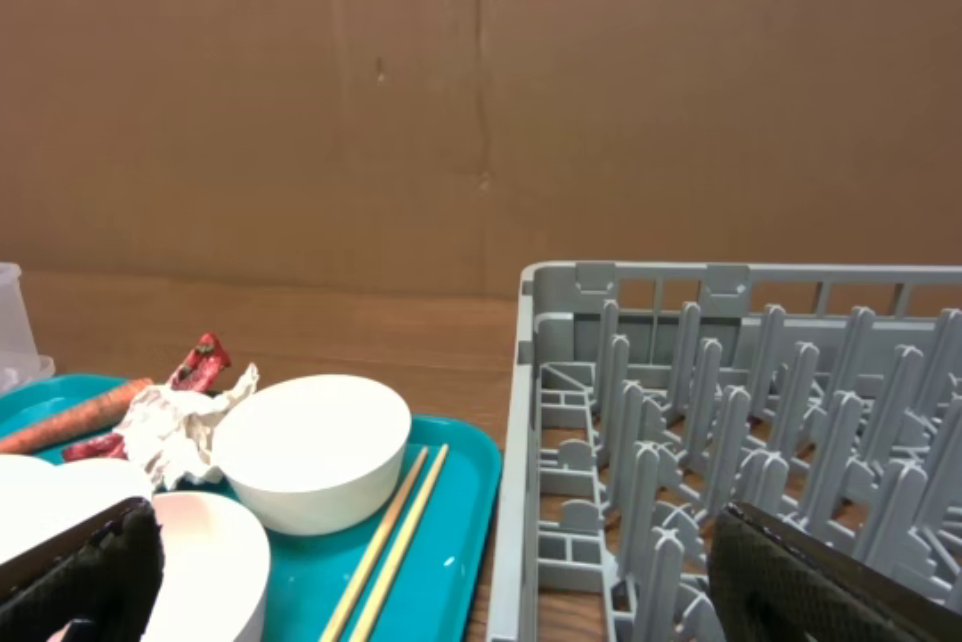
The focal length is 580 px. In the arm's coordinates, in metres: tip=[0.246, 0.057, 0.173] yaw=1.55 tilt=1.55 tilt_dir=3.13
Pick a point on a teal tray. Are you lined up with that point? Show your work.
Teal tray: at (314, 560)
Going straight down, the gripper lands: below the picture
Offset right in the picture ≈ -0.075 m
Offset up in the picture ≈ 0.155 m
Picture right, in the arm's axes = (cos(yaw), sin(yaw)) = (cos(1.55), sin(1.55)) = (0.021, 1.000)
Picture up, in the arm's axes = (-sin(yaw), cos(yaw)) = (-1.000, 0.021)
Move = offset right × picture right + offset up × picture up = -0.075 × (0.021, 1.000) + 0.155 × (-1.000, 0.021) = (-0.157, -0.072) m
Goal = tip + move = (0.246, 0.057) + (-0.157, -0.072) = (0.089, -0.015) m
Distance to move = √((-0.157)² + (-0.072)²) = 0.173 m
Lined up (within 0.02 m)? 0.173 ≥ 0.02, so no
